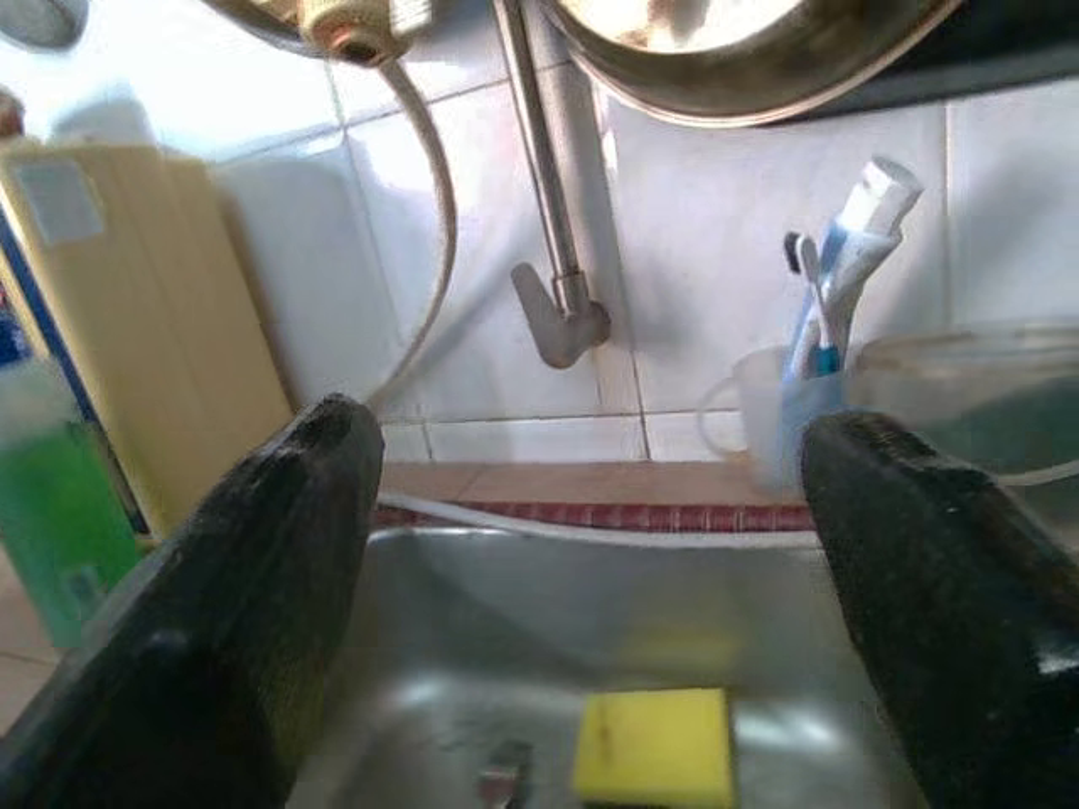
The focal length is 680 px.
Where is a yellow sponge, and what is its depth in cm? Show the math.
Position in the image: (653, 749)
Endpoints: (579, 749), (729, 749)
Size in the image = 729 - 579 = 150 px
Real size: about 9.3 cm
Depth = focal length * real size / size in the image = 680 * 9.3 / 150 = 42.2 cm
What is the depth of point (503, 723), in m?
0.49
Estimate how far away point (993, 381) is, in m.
0.30
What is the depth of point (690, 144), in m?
0.41
